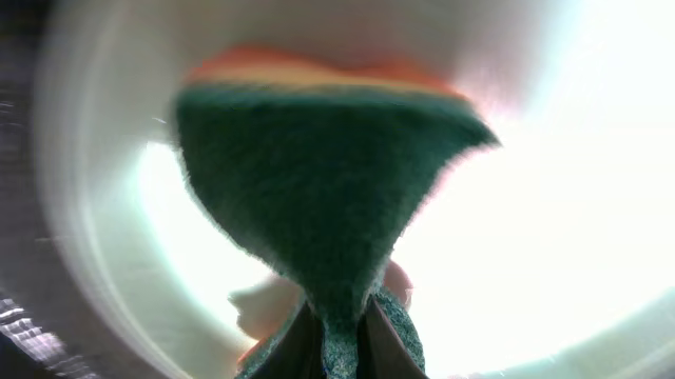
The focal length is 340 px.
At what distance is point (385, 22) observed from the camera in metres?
0.076

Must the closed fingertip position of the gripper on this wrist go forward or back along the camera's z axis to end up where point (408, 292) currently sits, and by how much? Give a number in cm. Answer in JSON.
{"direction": "forward", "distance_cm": 2.4}

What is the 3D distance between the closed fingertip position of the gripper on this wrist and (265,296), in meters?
0.033

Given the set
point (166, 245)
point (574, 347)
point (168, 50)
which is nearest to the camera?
point (168, 50)

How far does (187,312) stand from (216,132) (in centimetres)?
7.2

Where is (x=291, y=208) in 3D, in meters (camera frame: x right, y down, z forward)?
(-0.012, 0.005, 0.084)

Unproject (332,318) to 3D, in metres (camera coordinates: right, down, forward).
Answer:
(-0.002, 0.030, 0.080)

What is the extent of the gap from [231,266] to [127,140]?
48 mm

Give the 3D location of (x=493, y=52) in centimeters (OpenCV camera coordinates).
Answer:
(3.6, -3.2, 7.9)

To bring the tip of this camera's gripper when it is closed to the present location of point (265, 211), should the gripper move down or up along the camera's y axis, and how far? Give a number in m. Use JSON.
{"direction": "up", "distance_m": 0.028}

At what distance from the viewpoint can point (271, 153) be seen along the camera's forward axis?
8.2 centimetres

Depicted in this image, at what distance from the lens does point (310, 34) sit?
76 mm

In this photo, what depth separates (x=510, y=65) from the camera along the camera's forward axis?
8.1cm

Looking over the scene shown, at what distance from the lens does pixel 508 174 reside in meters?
0.096

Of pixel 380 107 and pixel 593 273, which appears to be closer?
pixel 380 107

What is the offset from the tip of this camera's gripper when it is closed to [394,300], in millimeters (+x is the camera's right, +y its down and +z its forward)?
(18, 1, 12)

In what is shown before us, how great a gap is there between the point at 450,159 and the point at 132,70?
0.082 metres

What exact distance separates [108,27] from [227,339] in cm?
10.7

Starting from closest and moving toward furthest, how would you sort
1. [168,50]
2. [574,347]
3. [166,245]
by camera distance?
[168,50] < [166,245] < [574,347]

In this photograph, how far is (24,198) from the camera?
3.78 inches

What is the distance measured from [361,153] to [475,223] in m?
0.046

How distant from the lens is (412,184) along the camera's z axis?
3.67 inches

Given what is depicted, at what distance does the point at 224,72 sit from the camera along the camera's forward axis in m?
0.078

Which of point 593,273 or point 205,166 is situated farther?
point 593,273

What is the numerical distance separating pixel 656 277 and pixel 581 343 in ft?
0.131

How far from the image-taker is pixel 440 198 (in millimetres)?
99

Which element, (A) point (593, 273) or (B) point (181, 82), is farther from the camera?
(A) point (593, 273)
